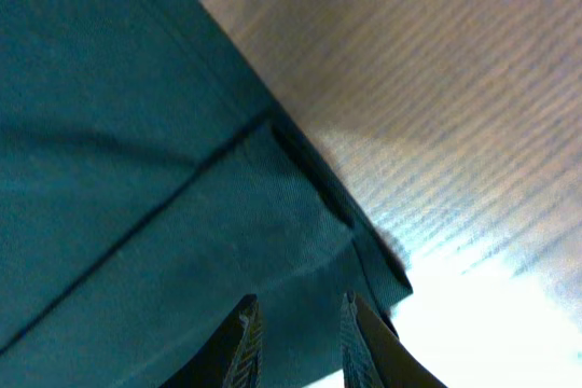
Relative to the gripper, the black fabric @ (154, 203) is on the left.
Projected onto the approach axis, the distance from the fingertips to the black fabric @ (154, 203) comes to 88 millimeters.
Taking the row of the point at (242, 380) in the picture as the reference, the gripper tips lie above it.
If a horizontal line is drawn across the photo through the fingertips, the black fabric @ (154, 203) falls above it.
